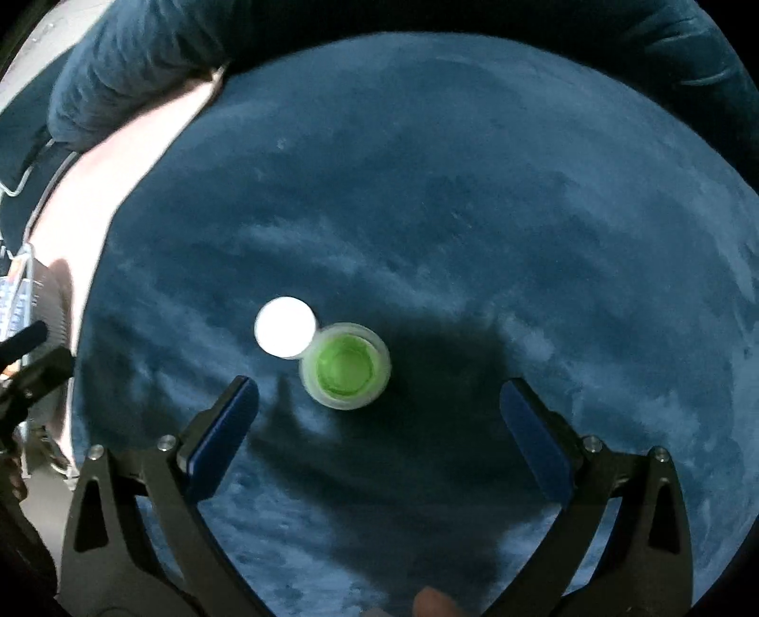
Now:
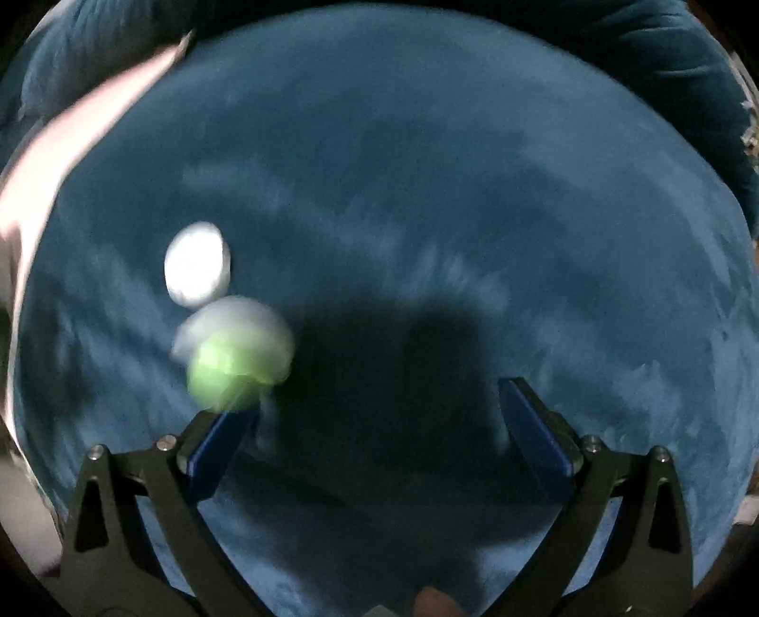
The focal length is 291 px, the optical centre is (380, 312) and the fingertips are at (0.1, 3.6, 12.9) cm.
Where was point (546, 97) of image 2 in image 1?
[578, 123]
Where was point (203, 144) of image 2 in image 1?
[264, 190]
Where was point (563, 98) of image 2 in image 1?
[593, 120]
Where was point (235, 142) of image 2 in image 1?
[297, 191]
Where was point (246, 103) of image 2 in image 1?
[299, 145]
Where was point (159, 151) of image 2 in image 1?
[216, 194]
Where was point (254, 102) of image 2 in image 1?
[307, 144]
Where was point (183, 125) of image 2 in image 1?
[236, 167]
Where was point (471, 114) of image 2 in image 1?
[512, 156]
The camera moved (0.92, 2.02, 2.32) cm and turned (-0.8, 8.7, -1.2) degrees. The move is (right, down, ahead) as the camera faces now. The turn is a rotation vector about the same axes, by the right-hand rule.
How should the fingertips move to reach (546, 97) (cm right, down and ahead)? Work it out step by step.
Same point in image 1: (578, 123)
Lens distortion: too large to triangulate
Depth by eye ≈ 15.5 cm
Right of the camera ≈ 13.2 cm
Down from the camera ≈ -17.1 cm
From the fingertips = (right, down, depth) - fingertips = (13.2, -17.1, 15.5) - (0.1, 3.6, 12.9) = (13.1, -20.7, 2.6) cm
Would closing now pinch that exact spot? no
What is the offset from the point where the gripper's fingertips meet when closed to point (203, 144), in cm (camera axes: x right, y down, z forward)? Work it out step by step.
Same point in image 1: (264, 190)
Lens distortion: too large to triangulate
Depth by eye ≈ 13.7 cm
Right of the camera ≈ -11.3 cm
Down from the camera ≈ -10.7 cm
From the fingertips = (right, down, depth) - fingertips = (-11.3, -10.7, 13.7) - (0.1, 3.6, 12.9) = (-11.4, -14.3, 0.8) cm
Would closing now pinch that exact spot? no
